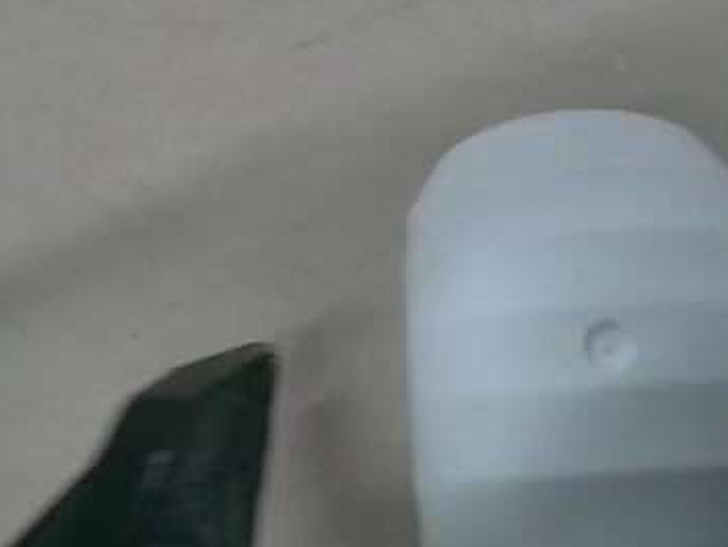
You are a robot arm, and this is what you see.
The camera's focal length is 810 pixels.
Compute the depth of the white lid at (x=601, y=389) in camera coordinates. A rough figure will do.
8 cm

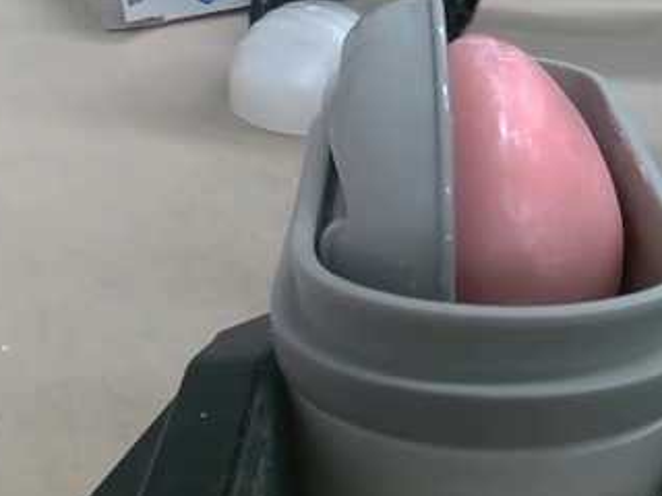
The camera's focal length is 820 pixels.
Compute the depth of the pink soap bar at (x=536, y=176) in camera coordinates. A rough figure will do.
8 cm

